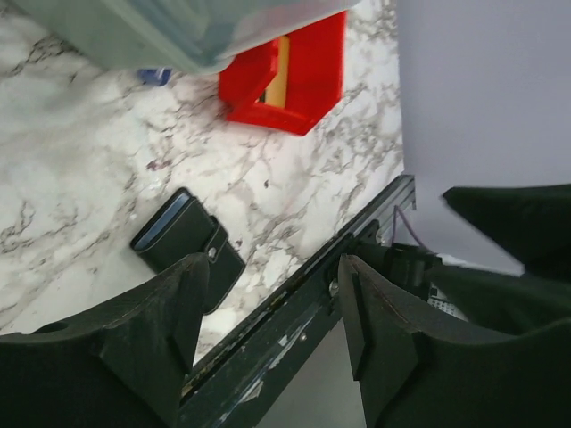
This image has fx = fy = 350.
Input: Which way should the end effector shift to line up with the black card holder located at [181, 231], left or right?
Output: Hmm, left.
